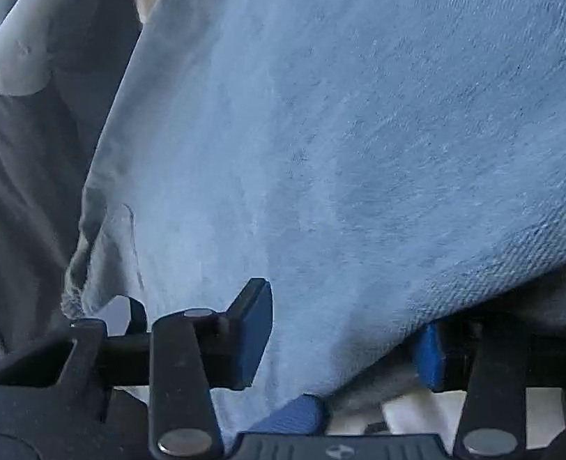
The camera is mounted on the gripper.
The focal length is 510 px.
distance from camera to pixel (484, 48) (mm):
116
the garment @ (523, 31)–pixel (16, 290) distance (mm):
682
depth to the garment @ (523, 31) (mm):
106
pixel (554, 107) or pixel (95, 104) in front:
pixel (554, 107)
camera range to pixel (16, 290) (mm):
631
